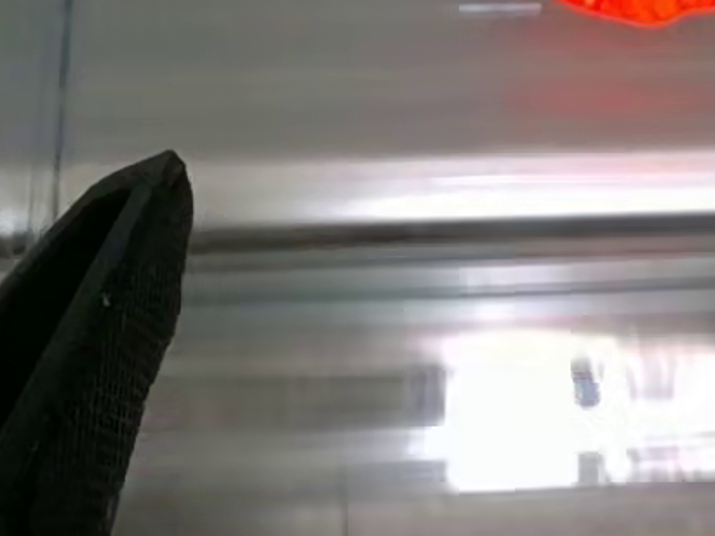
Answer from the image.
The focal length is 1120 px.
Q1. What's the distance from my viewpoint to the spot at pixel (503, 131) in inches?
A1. Approx. 13.2 inches.

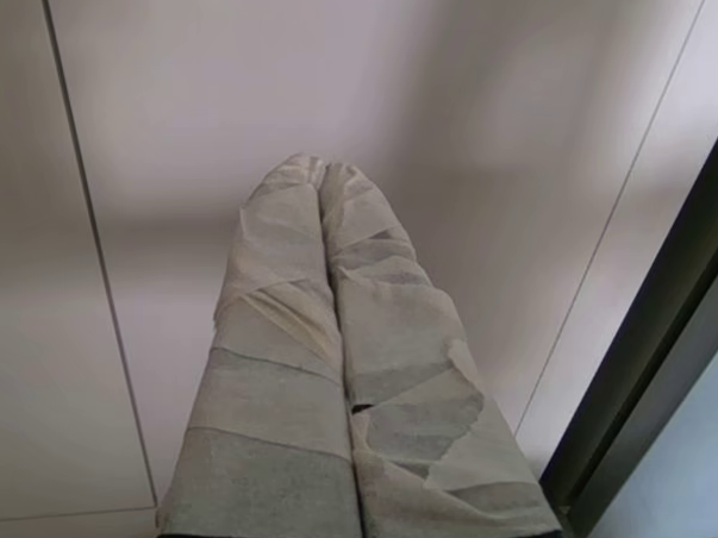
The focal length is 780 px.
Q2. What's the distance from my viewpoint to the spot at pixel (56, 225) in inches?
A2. Approx. 24.1 inches.

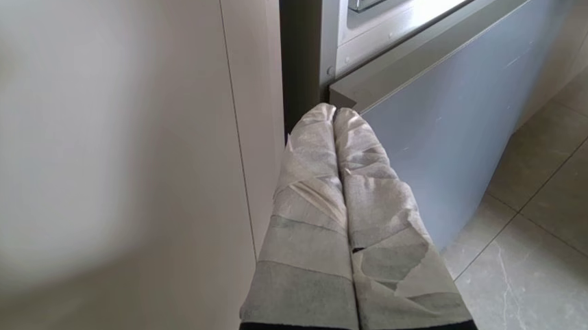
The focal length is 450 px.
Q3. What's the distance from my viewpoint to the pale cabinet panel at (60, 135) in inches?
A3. Approx. 13.6 inches.

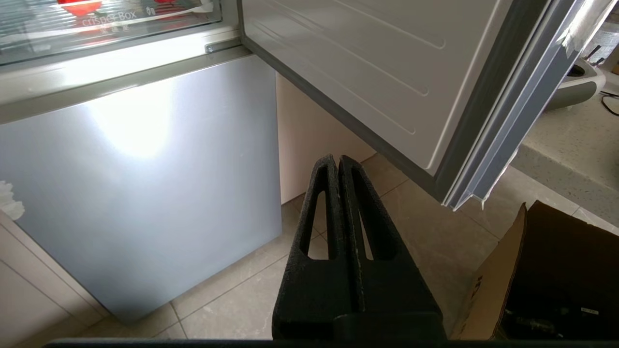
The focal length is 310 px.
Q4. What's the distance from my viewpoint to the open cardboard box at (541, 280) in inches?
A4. Approx. 39.0 inches.

